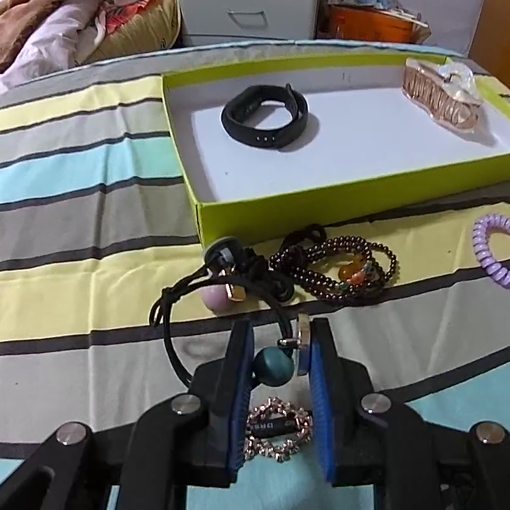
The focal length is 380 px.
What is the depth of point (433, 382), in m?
0.15
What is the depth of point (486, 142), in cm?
28.4
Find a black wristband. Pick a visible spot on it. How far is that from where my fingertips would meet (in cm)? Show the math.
Where the fingertips would meet: at (277, 331), depth ~ 13.1 cm
Black wristband: at (247, 102), depth ~ 26.1 cm
Ahead = object depth - fingertip depth = 26.1 - 13.1 = 13.0 cm
Right of the fingertips ~ -2.2 cm
Down from the fingertips ~ -12.9 cm
Straight-line distance = sqrt(ahead**2 + right**2 + down**2) = sqrt(13.0**2 + (-2.2)**2 + (-12.9)**2) = 18.4 cm
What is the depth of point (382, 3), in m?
1.13
